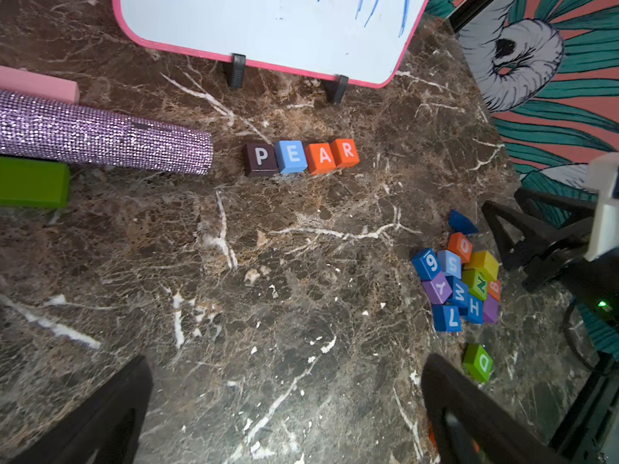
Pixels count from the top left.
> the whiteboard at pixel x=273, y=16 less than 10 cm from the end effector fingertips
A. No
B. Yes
A. No
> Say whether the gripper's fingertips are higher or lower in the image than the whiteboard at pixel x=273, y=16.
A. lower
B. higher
A. lower
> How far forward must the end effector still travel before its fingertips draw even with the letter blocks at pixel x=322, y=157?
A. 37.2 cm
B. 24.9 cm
B. 24.9 cm
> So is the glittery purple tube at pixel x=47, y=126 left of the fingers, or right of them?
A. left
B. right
A. left
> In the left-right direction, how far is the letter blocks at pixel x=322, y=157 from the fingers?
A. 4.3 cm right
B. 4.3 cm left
A. 4.3 cm right
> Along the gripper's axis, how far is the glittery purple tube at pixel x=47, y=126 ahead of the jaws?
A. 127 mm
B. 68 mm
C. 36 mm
A. 127 mm
